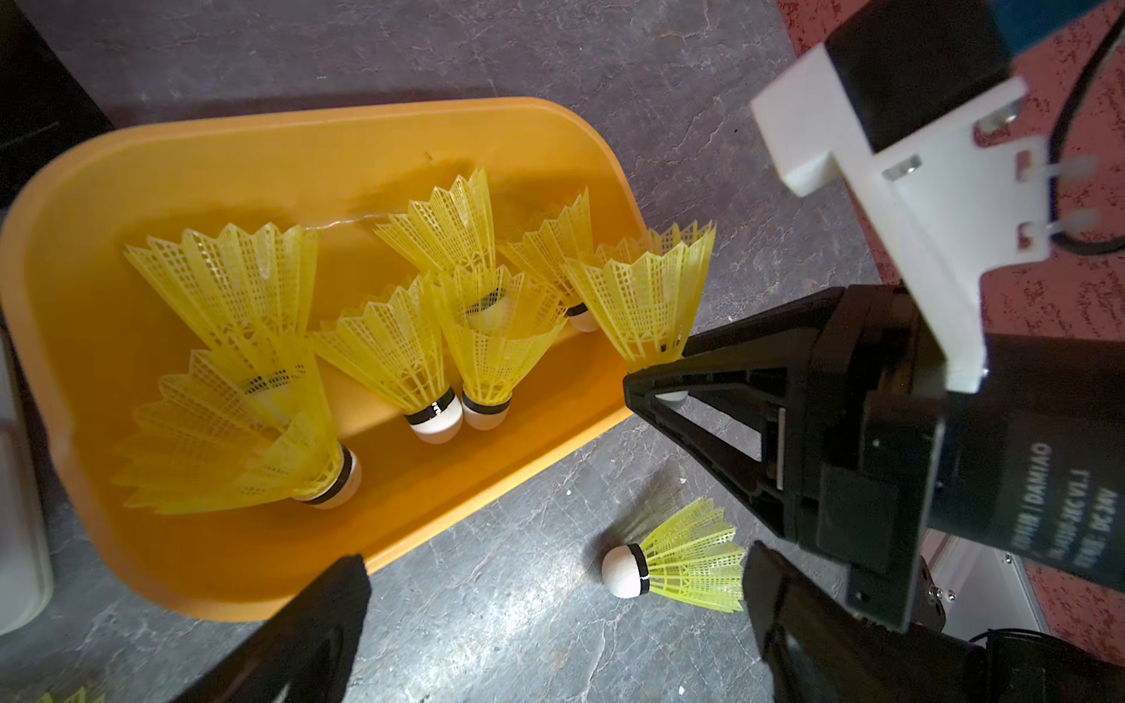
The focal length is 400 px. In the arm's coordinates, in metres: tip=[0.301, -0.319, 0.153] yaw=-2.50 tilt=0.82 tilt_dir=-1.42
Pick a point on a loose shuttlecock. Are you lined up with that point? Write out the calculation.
Loose shuttlecock: pixel (675, 560)
Going straight down, the gripper lands at: (475, 522)
Offset right in the picture ≈ 0.134 m
Offset up in the picture ≈ -0.035 m
Picture right, in the arm's axes = (cos(yaw), sin(yaw)) = (cos(-2.50), sin(-2.50)) = (-0.801, -0.598)
Picture up, in the arm's axes = (-sin(yaw), cos(yaw)) = (0.598, -0.801)
Move = offset right × picture right + offset up × picture up = 0.134 × (-0.801, -0.598) + (-0.035) × (0.598, -0.801) = (-0.128, -0.052) m
Target = tip + move = (0.301, -0.319) + (-0.128, -0.052) = (0.173, -0.371) m
Length of the move = √((-0.128)² + (-0.052)²) = 0.138 m
Lined up (within 0.02 m)? 0.138 ≥ 0.02, so no
